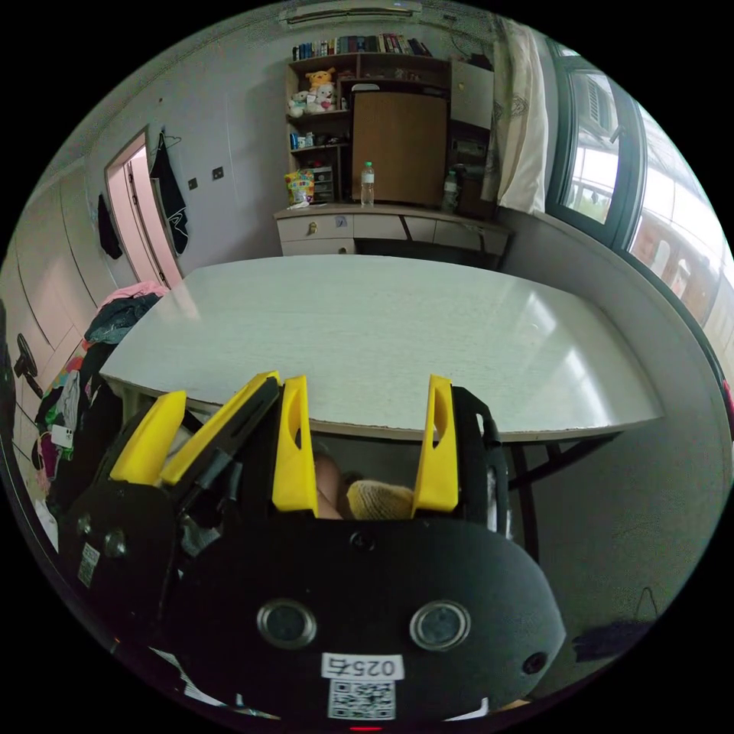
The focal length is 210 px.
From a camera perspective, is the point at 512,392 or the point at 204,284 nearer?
the point at 512,392

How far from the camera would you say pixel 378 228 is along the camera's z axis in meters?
1.079

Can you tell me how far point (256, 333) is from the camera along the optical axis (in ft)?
1.048

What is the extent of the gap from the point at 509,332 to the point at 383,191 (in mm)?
1257

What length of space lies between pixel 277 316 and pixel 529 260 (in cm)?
129.3

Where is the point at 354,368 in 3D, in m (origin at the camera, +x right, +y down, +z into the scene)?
(-0.018, -0.006, 0.273)

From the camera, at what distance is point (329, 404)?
9.44 inches

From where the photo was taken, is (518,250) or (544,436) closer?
(544,436)

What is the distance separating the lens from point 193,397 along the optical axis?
0.238 m

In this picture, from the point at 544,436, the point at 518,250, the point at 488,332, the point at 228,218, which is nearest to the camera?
the point at 544,436

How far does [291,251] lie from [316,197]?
0.476 meters

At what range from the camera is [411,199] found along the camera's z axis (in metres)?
1.061

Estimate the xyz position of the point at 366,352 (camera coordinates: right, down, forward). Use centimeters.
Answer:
(-0.3, -2.7, 29.1)

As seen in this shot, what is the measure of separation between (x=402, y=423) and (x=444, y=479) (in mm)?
165

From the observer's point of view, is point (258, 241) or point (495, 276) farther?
point (258, 241)

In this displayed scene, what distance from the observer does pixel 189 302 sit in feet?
1.339

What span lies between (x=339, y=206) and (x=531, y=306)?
1.172m

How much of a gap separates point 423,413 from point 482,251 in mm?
1353

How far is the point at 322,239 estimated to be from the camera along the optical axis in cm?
113.6

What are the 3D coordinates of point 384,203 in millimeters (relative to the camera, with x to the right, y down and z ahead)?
(97, -1057, 1105)

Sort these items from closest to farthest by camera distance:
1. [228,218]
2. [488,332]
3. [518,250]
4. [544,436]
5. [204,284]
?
[544,436], [488,332], [204,284], [518,250], [228,218]

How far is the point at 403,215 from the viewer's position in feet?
3.321

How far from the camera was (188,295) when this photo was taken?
1.421 ft
